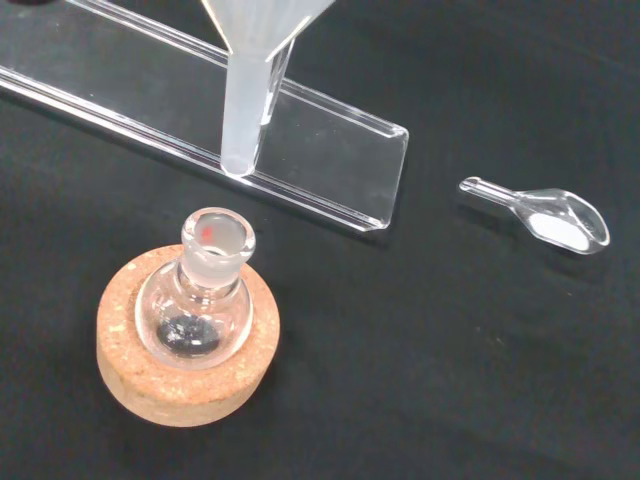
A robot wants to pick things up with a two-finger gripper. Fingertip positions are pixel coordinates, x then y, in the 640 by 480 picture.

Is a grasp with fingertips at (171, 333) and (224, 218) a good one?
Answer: Yes

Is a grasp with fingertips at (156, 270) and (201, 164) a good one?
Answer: No

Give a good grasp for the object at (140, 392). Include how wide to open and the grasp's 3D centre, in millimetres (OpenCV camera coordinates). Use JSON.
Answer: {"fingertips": [[125, 253], [284, 296]], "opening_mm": 65, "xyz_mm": [-46, 14, 244]}

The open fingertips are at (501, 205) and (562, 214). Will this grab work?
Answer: No

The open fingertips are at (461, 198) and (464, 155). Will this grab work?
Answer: No

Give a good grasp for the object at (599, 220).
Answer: [[529, 182], [539, 249]]

